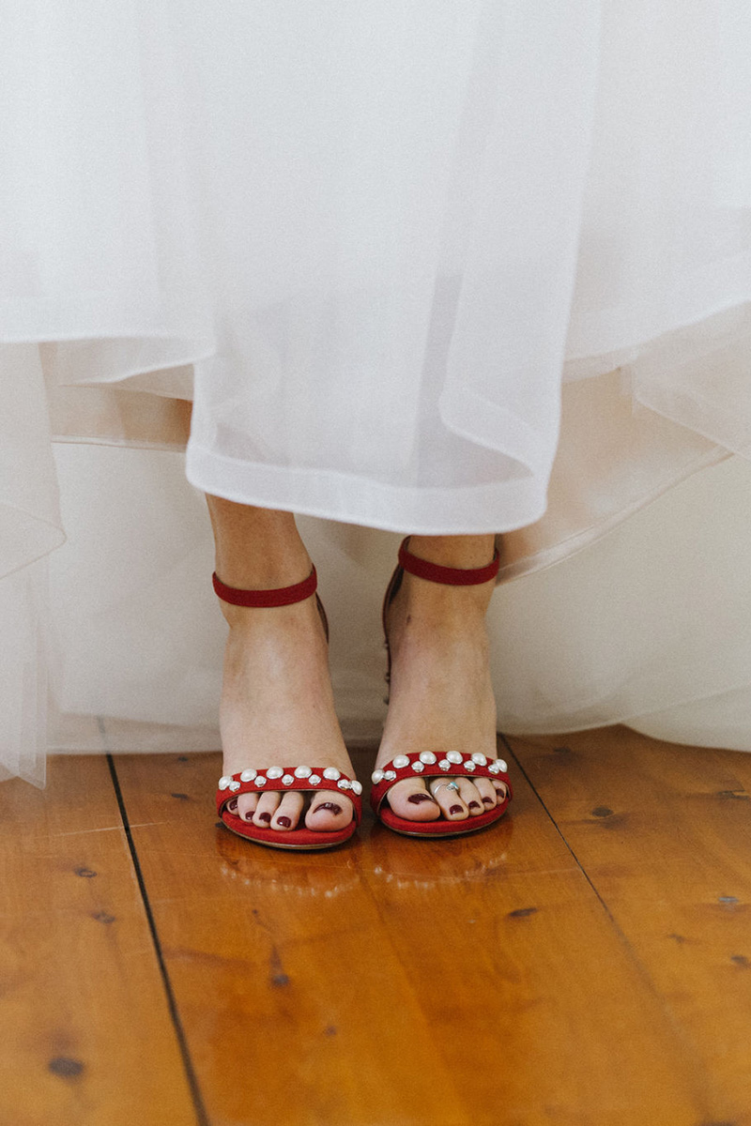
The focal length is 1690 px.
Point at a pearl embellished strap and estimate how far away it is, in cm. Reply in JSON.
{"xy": [288, 783], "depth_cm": 109.0}
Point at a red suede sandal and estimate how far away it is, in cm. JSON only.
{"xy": [429, 758], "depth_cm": 111.5}
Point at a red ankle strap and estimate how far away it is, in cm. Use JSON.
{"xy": [267, 595], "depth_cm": 113.5}
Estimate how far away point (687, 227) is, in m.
0.943
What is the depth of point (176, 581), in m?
1.245
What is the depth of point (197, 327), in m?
0.914
